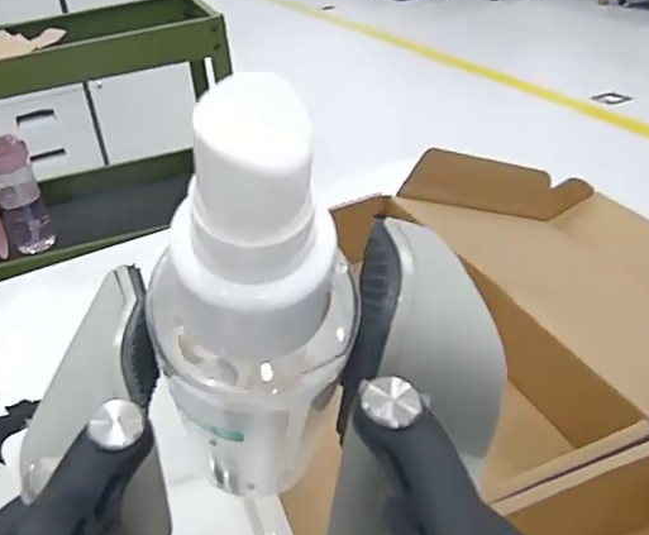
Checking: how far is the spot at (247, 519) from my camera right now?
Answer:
Somewhere near 38.9 cm.
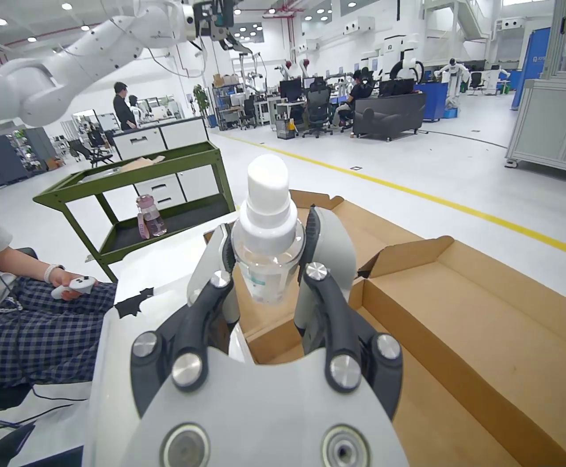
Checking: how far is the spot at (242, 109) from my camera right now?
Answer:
Somewhere near 589.9 cm.
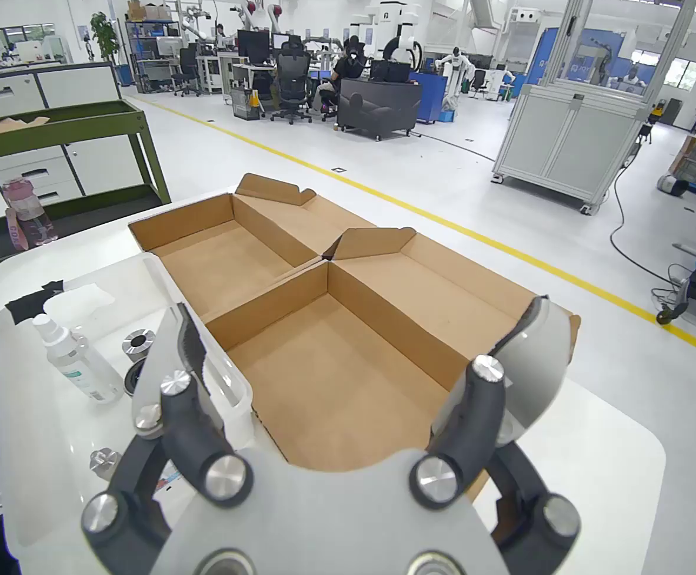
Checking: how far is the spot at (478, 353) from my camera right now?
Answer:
Somewhere near 35.3 cm.
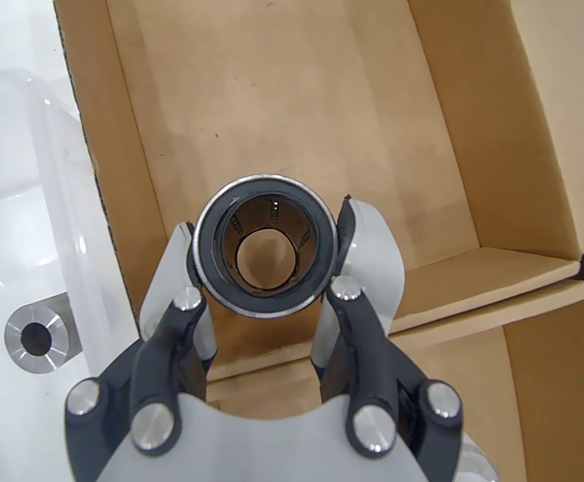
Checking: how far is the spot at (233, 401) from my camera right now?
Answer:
Somewhere near 20.3 cm.
